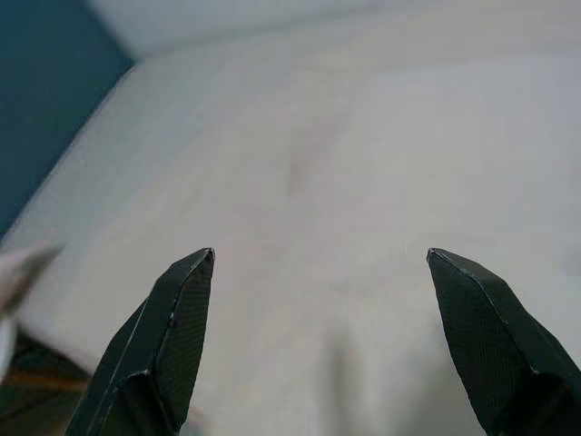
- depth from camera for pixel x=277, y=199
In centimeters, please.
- That's 50.6 centimeters.
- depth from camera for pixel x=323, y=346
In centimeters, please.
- That's 31.7 centimeters.
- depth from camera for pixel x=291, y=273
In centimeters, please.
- That's 39.3 centimeters.
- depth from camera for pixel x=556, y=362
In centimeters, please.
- That's 6.5 centimeters.
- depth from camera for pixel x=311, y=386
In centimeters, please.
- That's 29.8 centimeters.
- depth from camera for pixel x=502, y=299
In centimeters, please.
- That's 7.9 centimeters.
